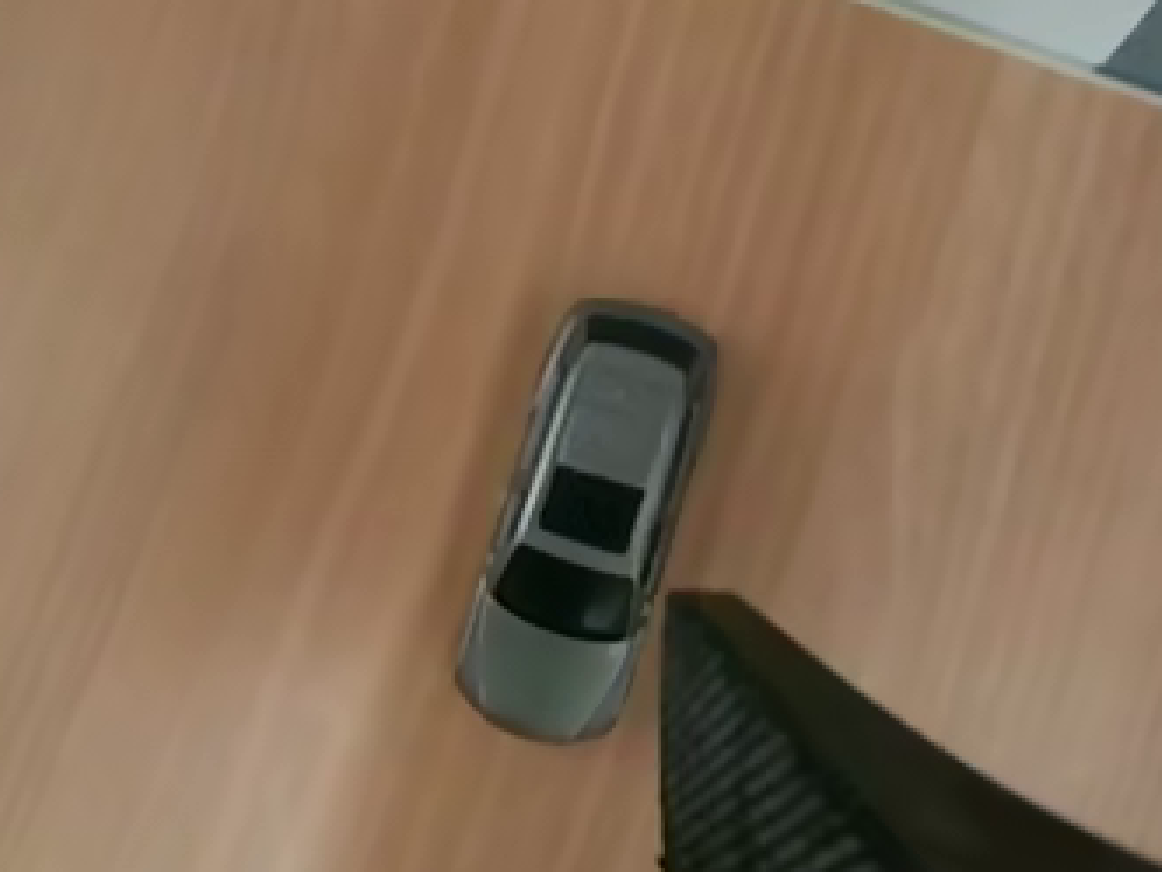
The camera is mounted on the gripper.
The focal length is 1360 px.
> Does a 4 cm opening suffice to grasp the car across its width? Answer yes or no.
yes
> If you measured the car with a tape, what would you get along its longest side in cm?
7 cm, roughly.
